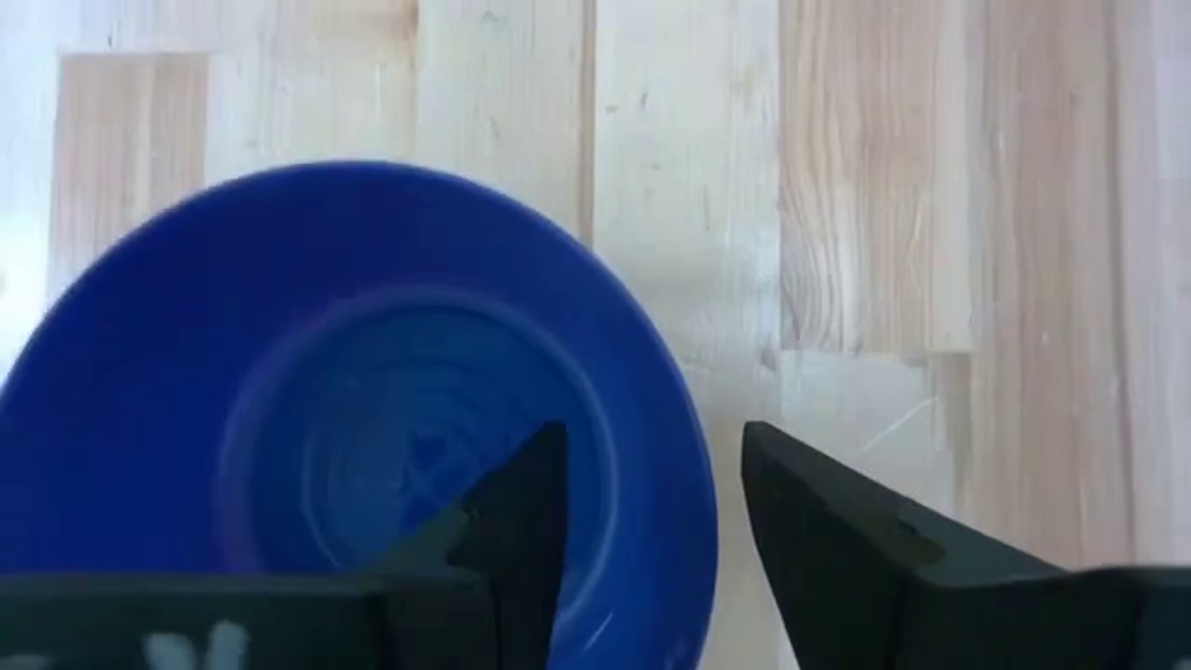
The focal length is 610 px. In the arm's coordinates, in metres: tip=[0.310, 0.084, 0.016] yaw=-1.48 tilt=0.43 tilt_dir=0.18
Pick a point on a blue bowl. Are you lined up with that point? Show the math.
Blue bowl: pixel (311, 350)
Going straight down, the gripper lands at: (653, 436)
Offset right in the picture ≈ -0.073 m
Offset up in the picture ≈ 0.018 m
Picture right, in the arm's axes = (cos(yaw), sin(yaw)) = (cos(-1.48), sin(-1.48)) = (0.091, -0.996)
Picture up, in the arm's axes = (-sin(yaw), cos(yaw)) = (0.996, 0.091)
Move = offset right × picture right + offset up × picture up = -0.073 × (0.091, -0.996) + 0.018 × (0.996, 0.091) = (0.011, 0.074) m
New position = tip + move = (0.310, 0.084) + (0.011, 0.074) = (0.321, 0.158) m
Distance to move = √(0.011² + 0.074²) = 0.075 m
Lined up (within 0.02 m)? 0.075 ≥ 0.02, so no
